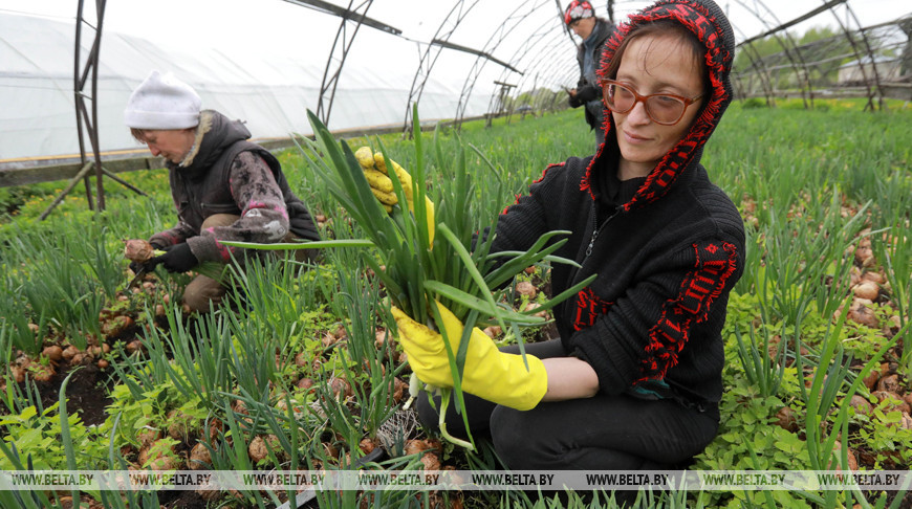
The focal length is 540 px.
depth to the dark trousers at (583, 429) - 992 mm
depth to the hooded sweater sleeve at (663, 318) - 883 mm
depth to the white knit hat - 1637 mm
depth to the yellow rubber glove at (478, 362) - 791 mm
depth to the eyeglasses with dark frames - 856 mm
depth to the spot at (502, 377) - 818 mm
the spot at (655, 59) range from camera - 833 mm
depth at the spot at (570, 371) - 922 mm
